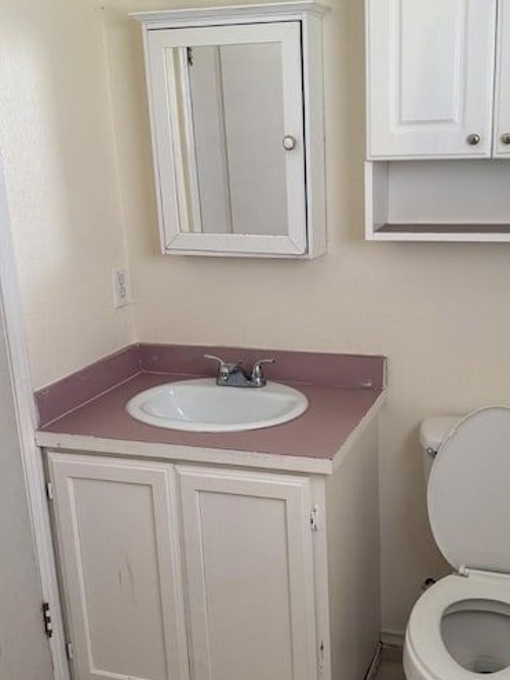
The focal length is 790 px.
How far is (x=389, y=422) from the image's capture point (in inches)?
89.5

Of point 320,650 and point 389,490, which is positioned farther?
point 389,490

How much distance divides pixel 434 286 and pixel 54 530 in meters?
1.20

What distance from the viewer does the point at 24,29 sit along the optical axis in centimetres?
199

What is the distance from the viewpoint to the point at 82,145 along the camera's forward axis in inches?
88.0

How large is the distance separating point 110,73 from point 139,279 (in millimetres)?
593

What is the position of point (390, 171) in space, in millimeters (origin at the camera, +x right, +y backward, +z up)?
(366, -2122, 452)

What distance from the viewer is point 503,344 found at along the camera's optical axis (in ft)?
6.87

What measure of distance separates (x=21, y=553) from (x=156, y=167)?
1.06 meters

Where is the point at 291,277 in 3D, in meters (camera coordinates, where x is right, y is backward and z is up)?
(0.11, -2.28, 0.18)

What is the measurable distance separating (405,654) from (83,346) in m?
1.18

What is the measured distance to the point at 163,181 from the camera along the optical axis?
2.20 m

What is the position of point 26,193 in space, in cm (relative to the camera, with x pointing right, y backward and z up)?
(-56, -203, 36)

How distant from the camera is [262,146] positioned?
2.10m

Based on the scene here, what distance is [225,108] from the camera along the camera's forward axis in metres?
2.10

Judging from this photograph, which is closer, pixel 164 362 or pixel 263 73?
pixel 263 73

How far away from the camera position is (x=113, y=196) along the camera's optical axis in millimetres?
2395

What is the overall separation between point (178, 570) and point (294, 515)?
373 millimetres

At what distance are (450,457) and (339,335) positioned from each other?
0.50 meters

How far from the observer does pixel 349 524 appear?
2.05 meters

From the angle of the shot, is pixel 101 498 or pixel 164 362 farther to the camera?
pixel 164 362
